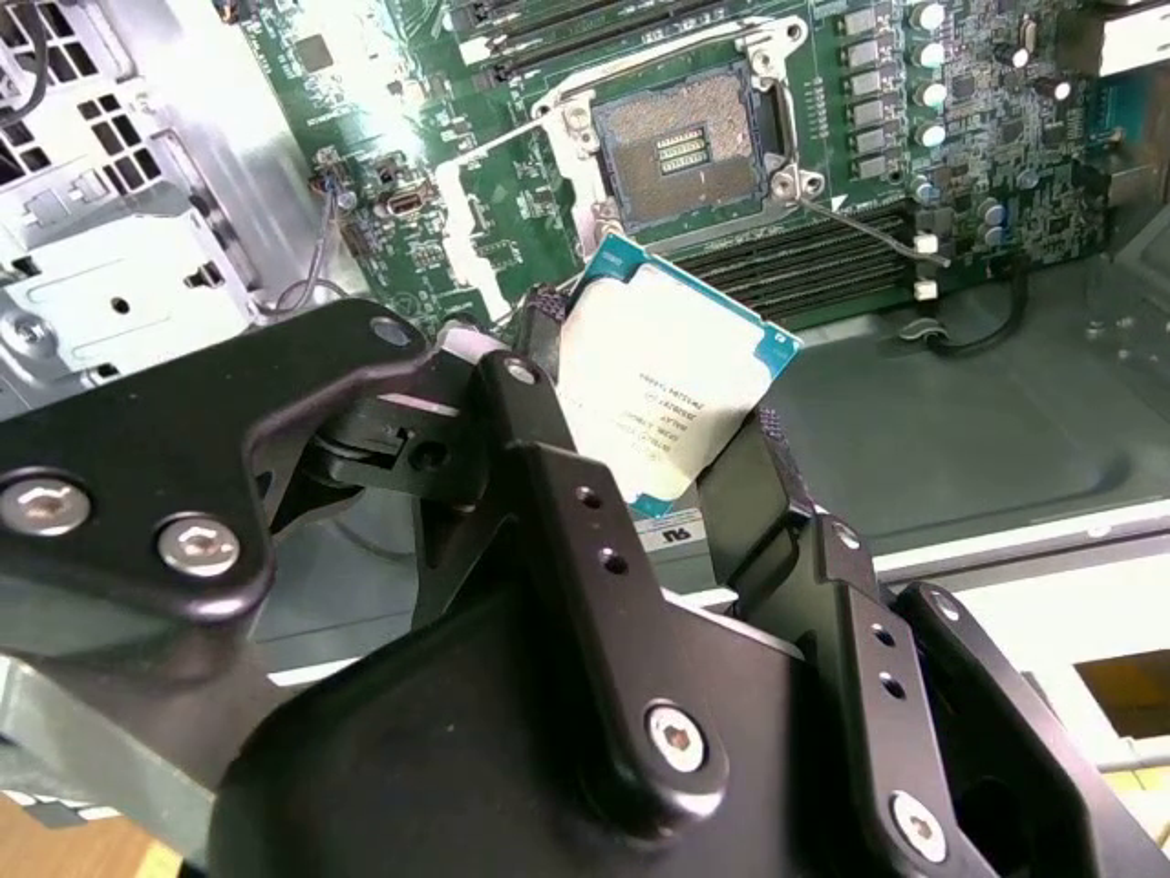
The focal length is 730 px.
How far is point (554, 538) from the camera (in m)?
0.08
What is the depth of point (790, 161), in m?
0.28
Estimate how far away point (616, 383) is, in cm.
14.6
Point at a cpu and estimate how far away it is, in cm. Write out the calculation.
Location: (677, 374)
Edges: (568, 312), (732, 435)
Span in pixels = √((732 − 568)² + (435 − 312)²) = 205 px
Physical span ≈ 4.2 cm
Depth = focal length × physical span / span in pixels = 730 × 4.2 / 205 = 15.0 cm
